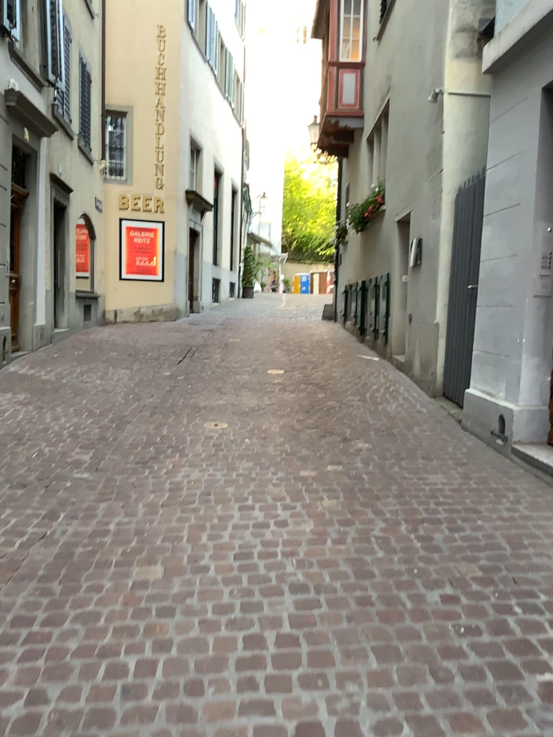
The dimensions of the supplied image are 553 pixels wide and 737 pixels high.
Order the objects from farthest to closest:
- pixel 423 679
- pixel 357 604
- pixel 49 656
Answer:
pixel 357 604
pixel 49 656
pixel 423 679

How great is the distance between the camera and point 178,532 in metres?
2.98

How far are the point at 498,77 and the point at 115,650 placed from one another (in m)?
4.47

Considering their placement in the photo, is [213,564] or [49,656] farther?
[213,564]

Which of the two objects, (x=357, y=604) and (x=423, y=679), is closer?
(x=423, y=679)

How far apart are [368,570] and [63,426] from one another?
3049mm

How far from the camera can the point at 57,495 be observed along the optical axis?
3.46 meters

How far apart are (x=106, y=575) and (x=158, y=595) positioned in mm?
301

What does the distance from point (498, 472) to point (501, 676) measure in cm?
208

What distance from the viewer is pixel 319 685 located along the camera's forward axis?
188 cm

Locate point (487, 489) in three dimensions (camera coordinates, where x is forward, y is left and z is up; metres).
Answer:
(3.54, -1.23, -0.75)

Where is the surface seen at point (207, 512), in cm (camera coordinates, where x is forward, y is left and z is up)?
(323, 36, -80)

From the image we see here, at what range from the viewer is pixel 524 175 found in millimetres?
4211

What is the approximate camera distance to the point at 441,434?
4.76m

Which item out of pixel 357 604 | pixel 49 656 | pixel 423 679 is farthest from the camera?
pixel 357 604

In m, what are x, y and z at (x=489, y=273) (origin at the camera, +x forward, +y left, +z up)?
(4.63, -1.63, 0.66)

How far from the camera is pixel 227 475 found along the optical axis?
382cm

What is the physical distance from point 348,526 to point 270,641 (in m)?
1.01

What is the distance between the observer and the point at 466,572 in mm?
2561

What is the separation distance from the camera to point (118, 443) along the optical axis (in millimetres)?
4441

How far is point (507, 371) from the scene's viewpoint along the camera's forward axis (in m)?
4.33

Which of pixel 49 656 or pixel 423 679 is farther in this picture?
pixel 49 656

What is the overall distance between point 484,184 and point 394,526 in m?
2.95
